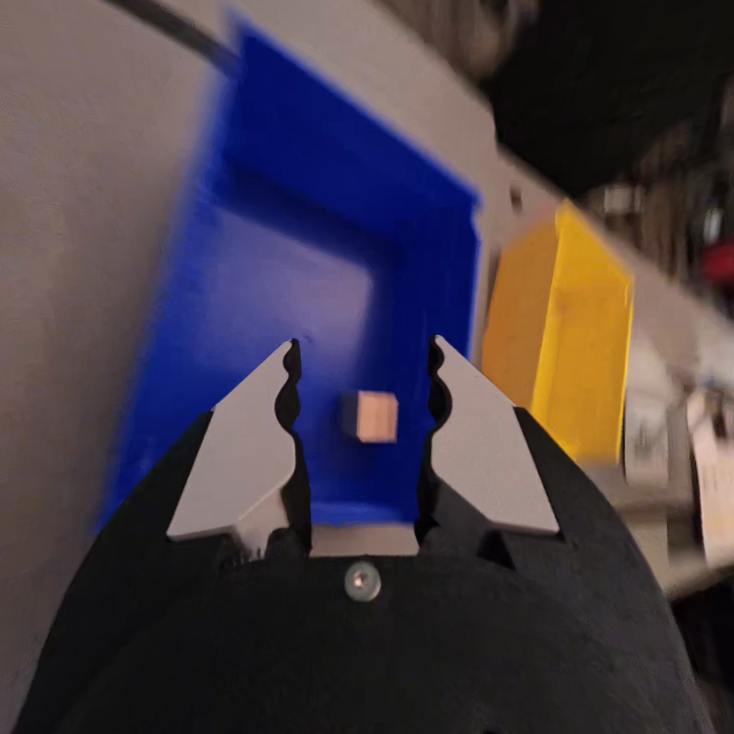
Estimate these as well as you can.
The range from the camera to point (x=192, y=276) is 24.2 centimeters.
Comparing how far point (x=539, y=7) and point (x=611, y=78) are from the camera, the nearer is point (x=539, y=7).
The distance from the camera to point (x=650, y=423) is 72.3 centimeters.
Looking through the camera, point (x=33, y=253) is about 20.1 centimeters away.
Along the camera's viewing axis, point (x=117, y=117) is 22.7 centimeters out.
